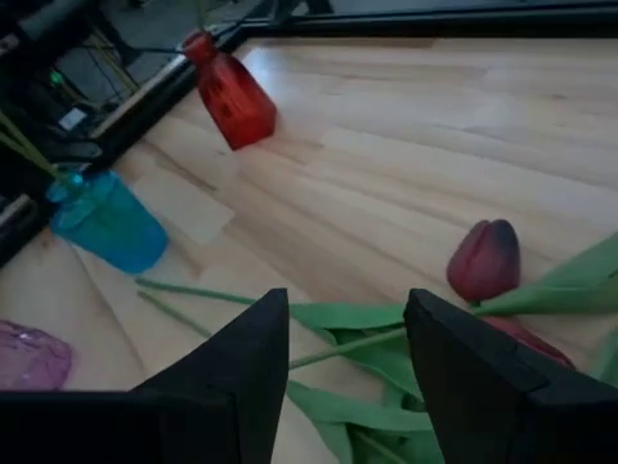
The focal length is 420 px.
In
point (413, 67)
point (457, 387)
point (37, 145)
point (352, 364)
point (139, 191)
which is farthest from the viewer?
point (37, 145)

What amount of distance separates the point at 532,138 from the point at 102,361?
1.169 feet

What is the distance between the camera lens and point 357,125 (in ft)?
1.217

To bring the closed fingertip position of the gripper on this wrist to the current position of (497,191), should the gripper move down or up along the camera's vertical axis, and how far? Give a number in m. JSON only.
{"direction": "up", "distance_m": 0.044}

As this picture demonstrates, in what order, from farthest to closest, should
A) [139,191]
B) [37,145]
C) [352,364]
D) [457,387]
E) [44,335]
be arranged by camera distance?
[37,145], [139,191], [44,335], [352,364], [457,387]

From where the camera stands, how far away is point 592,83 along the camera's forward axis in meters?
0.276

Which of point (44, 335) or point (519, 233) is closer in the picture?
point (519, 233)

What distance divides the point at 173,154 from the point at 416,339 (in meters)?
0.474

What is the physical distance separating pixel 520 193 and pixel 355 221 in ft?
0.352

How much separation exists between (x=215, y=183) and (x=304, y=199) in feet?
0.403

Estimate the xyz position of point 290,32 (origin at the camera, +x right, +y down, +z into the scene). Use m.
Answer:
(-0.025, -0.271, 0.568)

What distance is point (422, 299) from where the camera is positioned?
3.76 inches

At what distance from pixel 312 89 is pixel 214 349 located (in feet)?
1.374

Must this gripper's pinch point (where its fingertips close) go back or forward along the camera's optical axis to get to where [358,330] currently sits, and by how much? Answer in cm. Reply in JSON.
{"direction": "forward", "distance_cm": 11.1}

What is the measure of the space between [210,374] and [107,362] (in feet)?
1.029

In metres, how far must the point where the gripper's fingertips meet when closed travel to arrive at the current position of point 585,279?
0.130

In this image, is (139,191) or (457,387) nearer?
(457,387)

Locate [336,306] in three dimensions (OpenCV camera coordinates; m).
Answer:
(0.016, 0.042, 0.238)

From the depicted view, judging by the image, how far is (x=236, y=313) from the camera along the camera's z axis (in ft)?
0.974

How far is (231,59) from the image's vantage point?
1.325 feet

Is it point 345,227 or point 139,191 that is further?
point 139,191

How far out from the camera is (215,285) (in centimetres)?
32.6

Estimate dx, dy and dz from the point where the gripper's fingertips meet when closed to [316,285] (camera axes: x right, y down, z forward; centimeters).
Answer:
(-0.7, 1.7, 17.0)

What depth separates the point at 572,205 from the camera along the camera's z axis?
0.228m

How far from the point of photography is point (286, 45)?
0.561 meters

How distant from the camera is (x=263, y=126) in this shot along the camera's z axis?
42.6cm

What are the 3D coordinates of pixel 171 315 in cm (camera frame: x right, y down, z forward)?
(-10.7, 6.5, 32.8)
